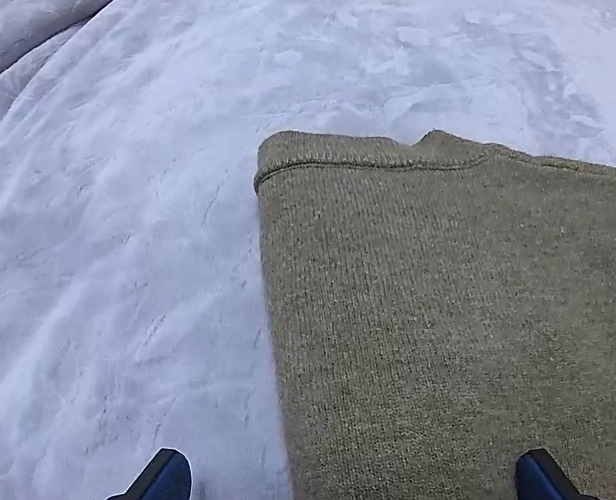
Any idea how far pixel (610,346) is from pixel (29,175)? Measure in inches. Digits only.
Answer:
12.8
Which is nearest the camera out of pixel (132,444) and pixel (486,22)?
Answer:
pixel (132,444)
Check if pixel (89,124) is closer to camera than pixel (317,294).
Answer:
No
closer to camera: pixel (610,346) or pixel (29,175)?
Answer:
pixel (610,346)
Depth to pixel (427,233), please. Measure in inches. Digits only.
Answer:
5.5
